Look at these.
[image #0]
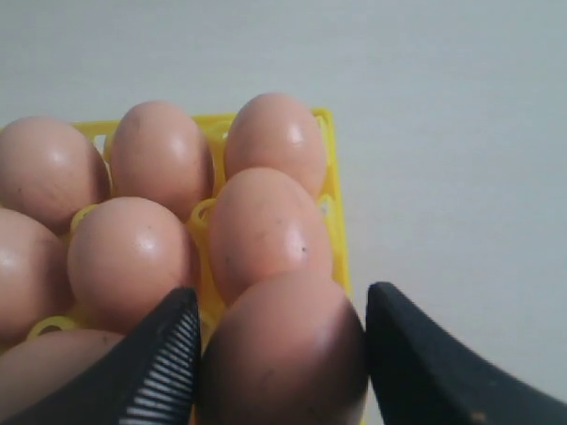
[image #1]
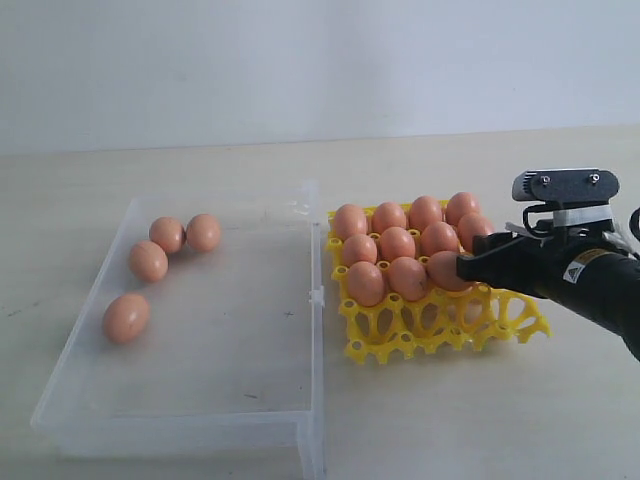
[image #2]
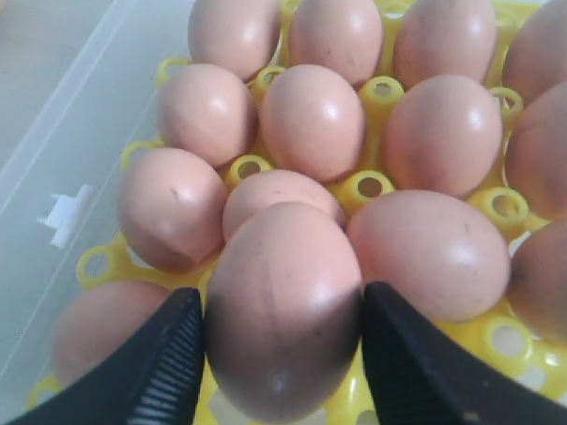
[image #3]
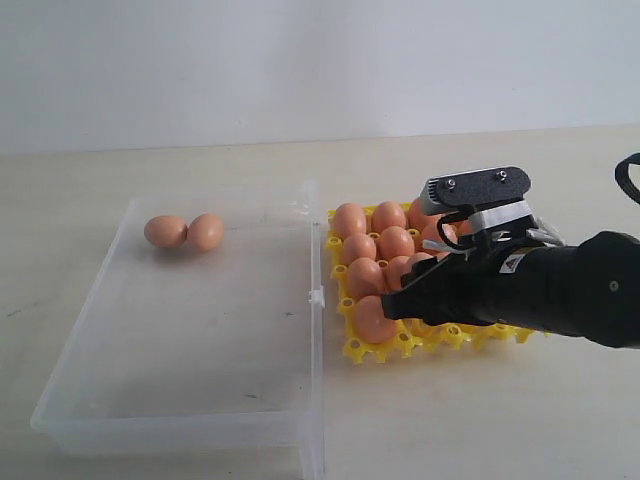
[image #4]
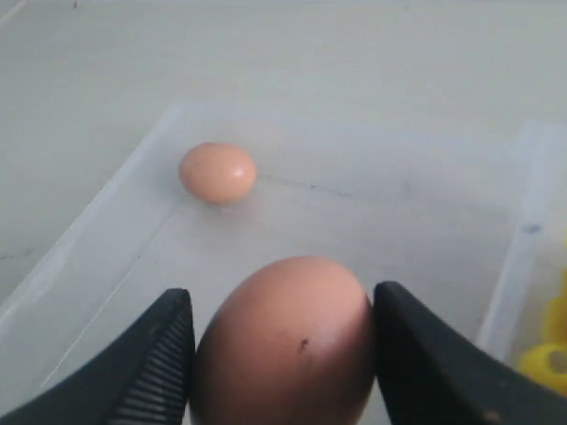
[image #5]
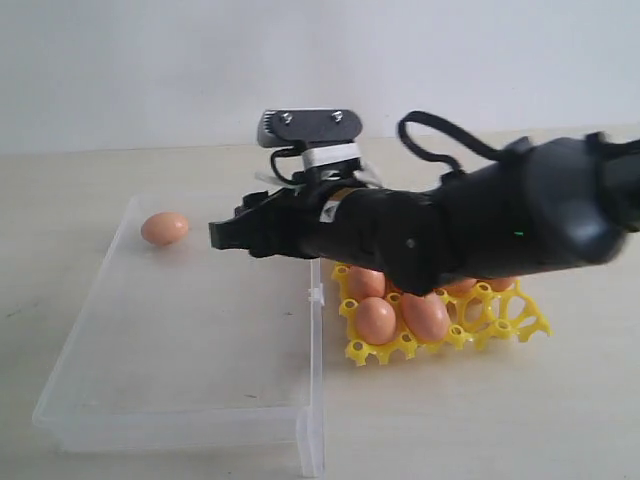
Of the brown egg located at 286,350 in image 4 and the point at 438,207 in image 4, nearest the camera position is the brown egg located at 286,350 in image 4.
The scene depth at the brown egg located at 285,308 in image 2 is 10cm.
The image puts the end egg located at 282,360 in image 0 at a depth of 10cm.
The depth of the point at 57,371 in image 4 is 30cm.
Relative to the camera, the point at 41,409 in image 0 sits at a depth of 7cm.
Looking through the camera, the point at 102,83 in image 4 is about 50cm away.
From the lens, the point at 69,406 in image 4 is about 7cm away.
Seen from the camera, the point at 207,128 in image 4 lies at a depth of 40cm.
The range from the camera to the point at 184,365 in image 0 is 10cm.
